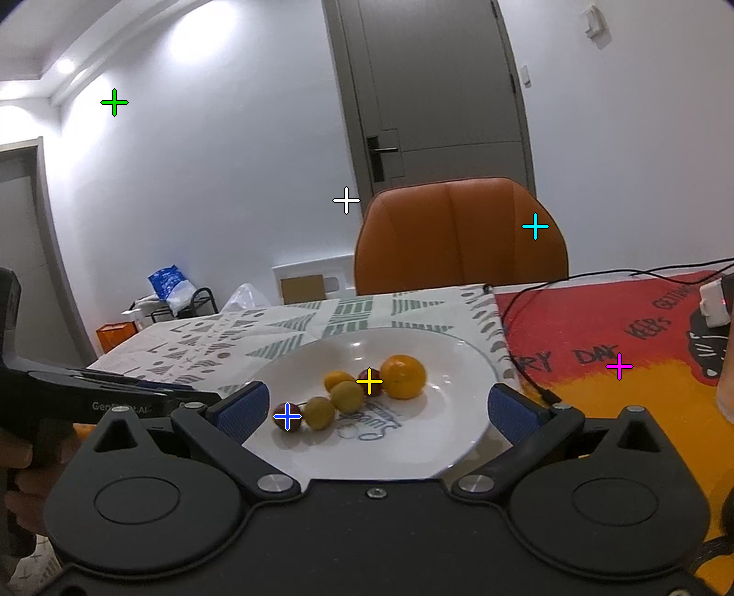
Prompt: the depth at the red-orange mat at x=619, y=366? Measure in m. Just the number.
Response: 0.260

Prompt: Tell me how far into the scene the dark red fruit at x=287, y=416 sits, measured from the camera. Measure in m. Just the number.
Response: 0.248

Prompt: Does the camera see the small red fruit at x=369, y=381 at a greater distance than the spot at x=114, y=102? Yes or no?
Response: No

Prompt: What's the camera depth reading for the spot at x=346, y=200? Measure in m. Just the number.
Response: 1.651

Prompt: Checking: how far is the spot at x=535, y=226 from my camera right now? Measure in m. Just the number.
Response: 0.681

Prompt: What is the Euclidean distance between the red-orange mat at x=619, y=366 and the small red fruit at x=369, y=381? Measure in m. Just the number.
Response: 0.236

